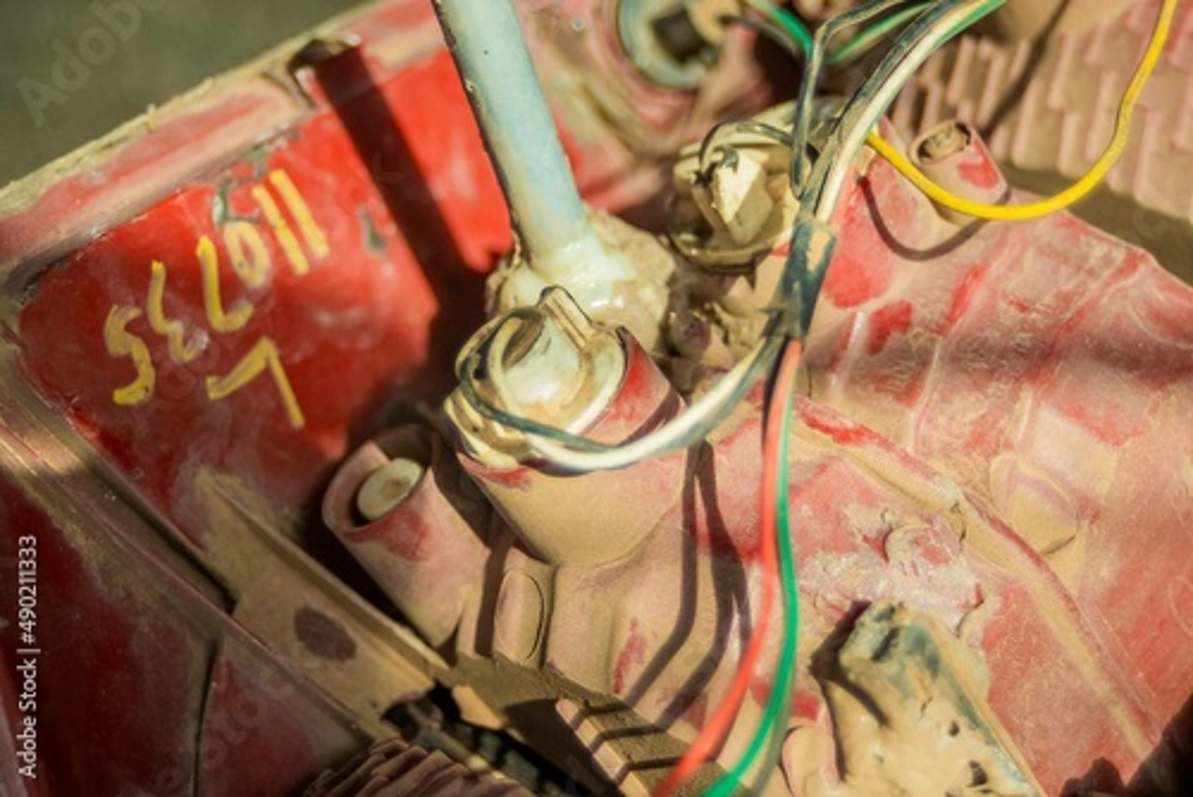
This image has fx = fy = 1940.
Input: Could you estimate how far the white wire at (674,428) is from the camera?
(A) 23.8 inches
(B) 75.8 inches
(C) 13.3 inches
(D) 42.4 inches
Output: (C) 13.3 inches
